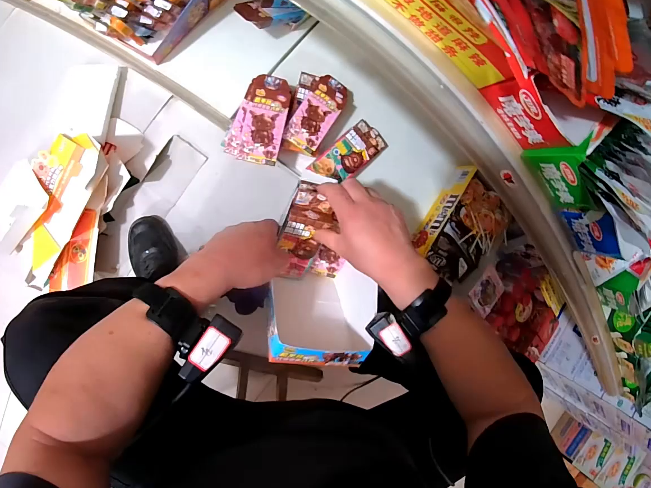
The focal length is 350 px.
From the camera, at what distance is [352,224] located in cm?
39.9

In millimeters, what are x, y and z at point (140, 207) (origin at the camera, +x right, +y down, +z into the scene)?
(-403, -86, 681)

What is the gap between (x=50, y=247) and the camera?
1.872 feet

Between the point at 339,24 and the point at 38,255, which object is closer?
the point at 339,24

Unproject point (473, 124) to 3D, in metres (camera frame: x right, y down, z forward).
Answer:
(0.128, -0.101, 0.263)

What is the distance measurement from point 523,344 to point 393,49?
0.822 meters

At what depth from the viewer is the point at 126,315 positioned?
25.5 centimetres

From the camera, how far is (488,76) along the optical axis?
227 millimetres

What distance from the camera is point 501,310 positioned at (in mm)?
728

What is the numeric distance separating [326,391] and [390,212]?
637mm

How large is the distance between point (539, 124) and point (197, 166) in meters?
0.670

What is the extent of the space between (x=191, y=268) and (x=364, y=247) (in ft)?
0.630

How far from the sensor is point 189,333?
28.5 centimetres

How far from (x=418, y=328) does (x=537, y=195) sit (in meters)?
0.196

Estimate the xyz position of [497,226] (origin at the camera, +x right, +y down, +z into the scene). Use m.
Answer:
(0.384, -0.045, 0.699)

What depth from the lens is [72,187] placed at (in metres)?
0.582

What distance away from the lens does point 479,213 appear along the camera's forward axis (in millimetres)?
653

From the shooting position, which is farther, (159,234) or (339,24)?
(159,234)

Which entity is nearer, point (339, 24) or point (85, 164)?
point (339, 24)

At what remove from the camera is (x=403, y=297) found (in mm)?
381

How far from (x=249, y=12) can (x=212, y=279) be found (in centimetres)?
45.0
